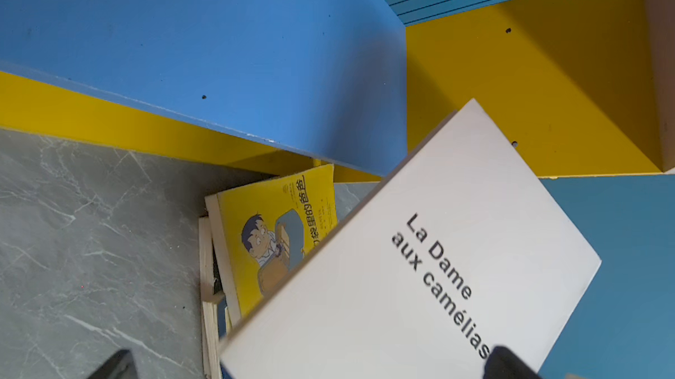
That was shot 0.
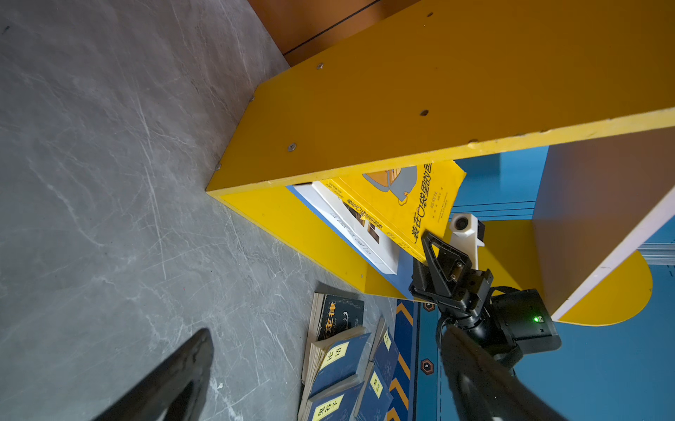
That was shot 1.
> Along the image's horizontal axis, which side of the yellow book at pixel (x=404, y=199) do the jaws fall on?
left
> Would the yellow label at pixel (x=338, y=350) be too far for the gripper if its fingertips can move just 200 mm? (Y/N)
Y
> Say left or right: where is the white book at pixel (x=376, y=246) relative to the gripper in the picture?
right
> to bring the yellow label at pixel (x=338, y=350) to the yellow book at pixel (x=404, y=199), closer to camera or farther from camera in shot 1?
closer
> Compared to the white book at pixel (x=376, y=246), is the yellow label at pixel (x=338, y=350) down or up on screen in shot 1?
down
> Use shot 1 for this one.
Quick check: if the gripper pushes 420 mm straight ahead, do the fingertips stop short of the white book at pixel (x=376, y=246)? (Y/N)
N
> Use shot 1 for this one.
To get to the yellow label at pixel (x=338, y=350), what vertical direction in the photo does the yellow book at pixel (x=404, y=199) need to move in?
down
